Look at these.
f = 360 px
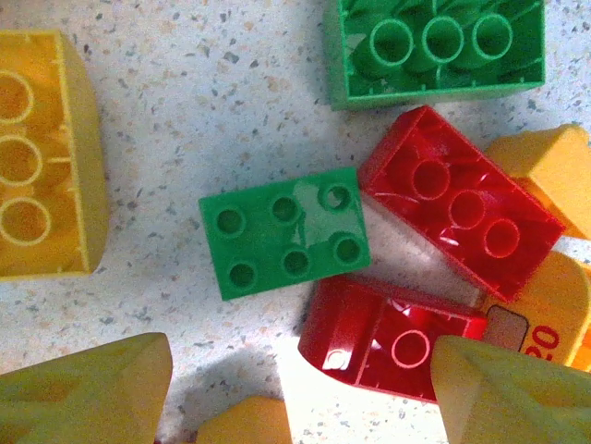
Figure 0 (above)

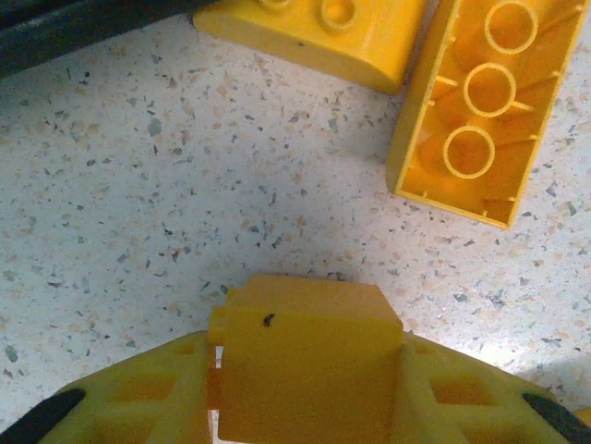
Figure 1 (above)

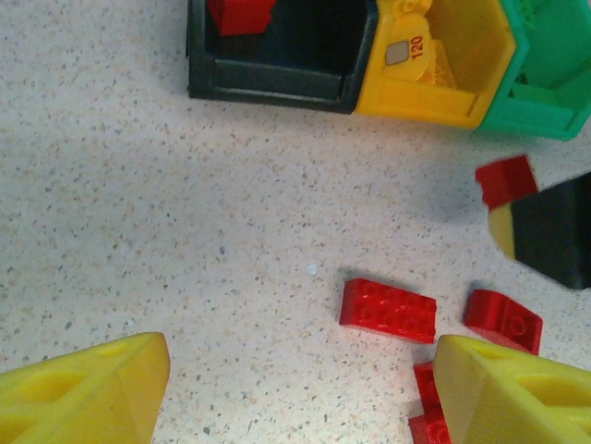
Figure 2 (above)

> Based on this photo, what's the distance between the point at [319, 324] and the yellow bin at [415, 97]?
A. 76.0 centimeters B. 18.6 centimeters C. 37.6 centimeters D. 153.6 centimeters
B
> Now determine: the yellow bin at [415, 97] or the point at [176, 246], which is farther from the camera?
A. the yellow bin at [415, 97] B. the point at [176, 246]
A
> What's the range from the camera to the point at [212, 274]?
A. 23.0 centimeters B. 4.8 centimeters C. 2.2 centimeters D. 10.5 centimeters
A
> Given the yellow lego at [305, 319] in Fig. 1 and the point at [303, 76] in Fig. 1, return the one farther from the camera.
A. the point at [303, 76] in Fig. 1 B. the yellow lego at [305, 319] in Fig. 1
A
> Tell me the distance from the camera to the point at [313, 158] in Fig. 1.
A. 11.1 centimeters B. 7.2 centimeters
A
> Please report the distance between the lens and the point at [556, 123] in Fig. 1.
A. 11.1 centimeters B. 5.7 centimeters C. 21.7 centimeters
A
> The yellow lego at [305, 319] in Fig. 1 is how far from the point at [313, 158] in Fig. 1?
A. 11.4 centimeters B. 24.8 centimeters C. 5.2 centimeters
C
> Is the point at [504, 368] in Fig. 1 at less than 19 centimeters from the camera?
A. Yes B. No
A
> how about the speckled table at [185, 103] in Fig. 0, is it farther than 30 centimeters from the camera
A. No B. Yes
A
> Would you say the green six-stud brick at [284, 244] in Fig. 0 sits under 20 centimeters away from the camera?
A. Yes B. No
A
